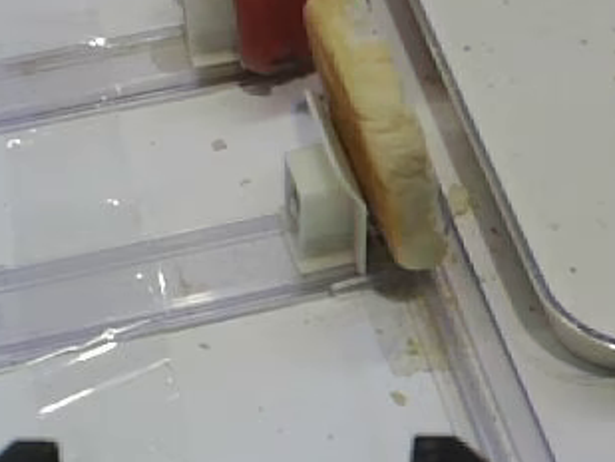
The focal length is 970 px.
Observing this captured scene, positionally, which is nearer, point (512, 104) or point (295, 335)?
point (295, 335)

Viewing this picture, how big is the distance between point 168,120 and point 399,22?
10.1cm

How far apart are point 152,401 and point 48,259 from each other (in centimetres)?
6.7

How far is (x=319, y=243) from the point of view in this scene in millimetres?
313

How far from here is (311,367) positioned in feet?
1.011

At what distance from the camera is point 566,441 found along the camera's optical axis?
29.4 cm

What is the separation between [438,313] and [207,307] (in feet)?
0.247

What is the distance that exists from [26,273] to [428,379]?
0.140 metres

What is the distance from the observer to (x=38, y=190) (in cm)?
35.0

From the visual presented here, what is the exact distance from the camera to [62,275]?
0.328 metres

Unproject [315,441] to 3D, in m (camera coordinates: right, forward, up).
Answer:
(0.002, 0.294, -0.064)

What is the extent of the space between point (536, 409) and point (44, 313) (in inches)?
6.30

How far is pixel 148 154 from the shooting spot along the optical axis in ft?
1.180

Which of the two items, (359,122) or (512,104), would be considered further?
(512,104)

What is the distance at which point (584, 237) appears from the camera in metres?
0.333

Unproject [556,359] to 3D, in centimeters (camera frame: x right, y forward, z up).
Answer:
(7.7, 30.9, -4.0)

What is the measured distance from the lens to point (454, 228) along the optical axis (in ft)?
1.103

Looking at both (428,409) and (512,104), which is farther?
(512,104)

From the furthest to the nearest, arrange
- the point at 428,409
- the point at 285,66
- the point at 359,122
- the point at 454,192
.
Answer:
the point at 285,66
the point at 454,192
the point at 428,409
the point at 359,122

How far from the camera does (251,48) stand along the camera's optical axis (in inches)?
13.79

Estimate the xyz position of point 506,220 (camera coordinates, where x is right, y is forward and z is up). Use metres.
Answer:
(0.066, 0.332, 0.003)

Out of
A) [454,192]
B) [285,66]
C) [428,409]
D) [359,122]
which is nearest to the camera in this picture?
[359,122]

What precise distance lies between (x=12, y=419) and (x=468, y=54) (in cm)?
21.6
